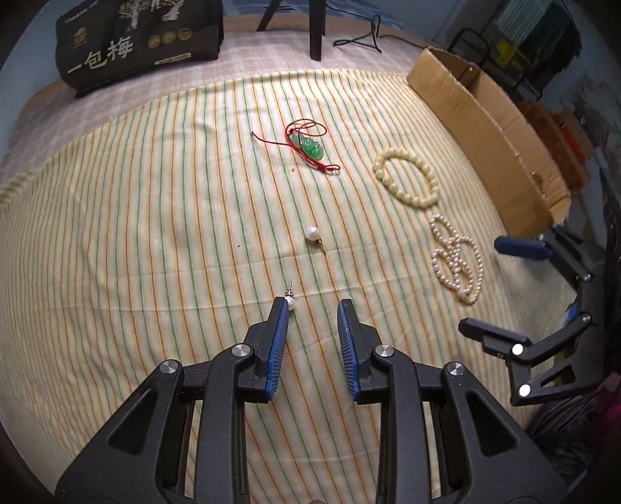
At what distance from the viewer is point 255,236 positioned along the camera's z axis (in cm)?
14.7

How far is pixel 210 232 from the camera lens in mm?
142

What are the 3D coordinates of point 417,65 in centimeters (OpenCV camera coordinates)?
(13.6, -22.8, 21.7)

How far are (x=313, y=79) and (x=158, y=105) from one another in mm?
160

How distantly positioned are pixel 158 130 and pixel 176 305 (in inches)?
5.80

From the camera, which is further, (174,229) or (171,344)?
(174,229)

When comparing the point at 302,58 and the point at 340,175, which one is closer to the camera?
the point at 340,175

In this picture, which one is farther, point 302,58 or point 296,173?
point 302,58

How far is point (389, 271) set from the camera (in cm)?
15.6

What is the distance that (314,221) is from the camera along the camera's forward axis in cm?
15.7

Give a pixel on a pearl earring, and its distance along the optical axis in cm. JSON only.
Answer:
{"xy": [311, 233], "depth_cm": 15.0}

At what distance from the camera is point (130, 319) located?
11.2 centimetres

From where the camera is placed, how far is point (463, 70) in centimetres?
24.3

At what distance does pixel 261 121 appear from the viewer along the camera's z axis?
0.584ft

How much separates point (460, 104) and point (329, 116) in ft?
0.491

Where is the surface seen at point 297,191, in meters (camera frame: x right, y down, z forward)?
(-0.009, -0.037, 0.162)

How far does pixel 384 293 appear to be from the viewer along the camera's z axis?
0.150 m

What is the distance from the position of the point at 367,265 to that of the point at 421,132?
6.57 inches
